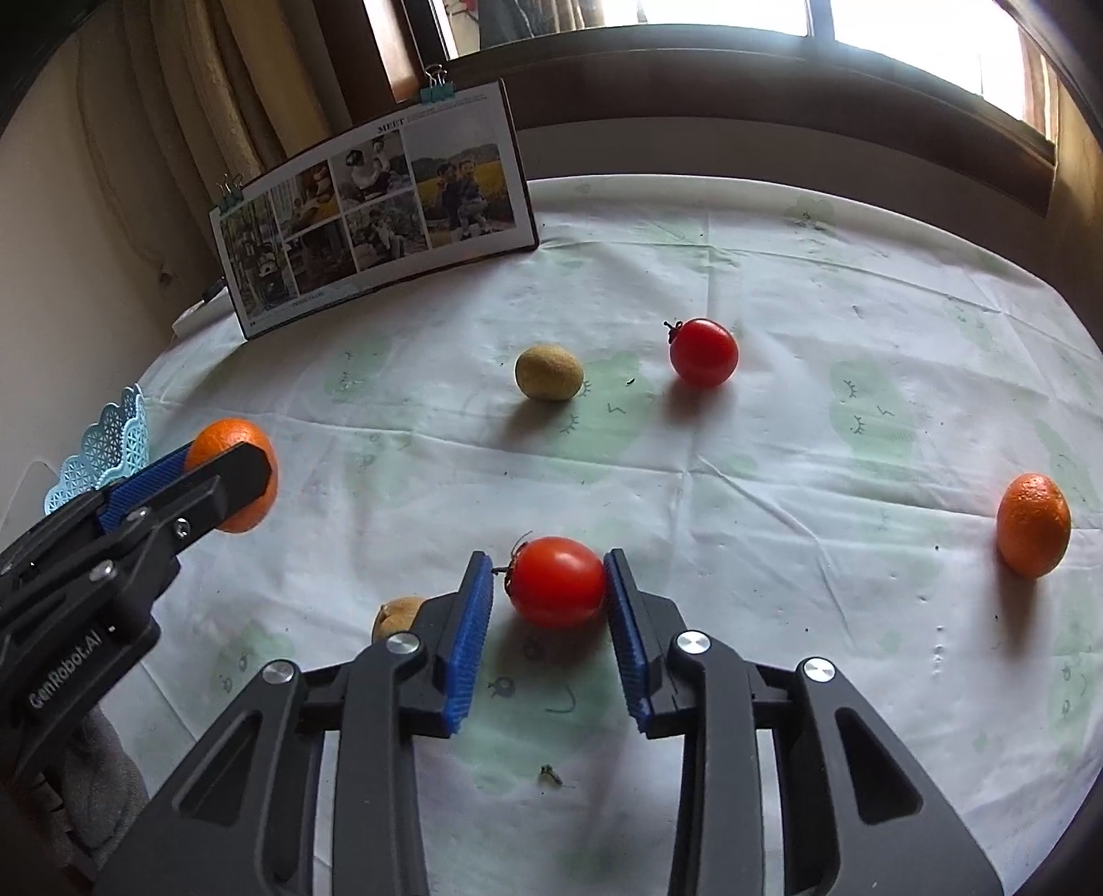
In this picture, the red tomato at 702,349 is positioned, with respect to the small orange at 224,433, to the right.
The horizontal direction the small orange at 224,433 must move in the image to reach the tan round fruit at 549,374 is right.
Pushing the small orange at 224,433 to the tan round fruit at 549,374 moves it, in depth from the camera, farther
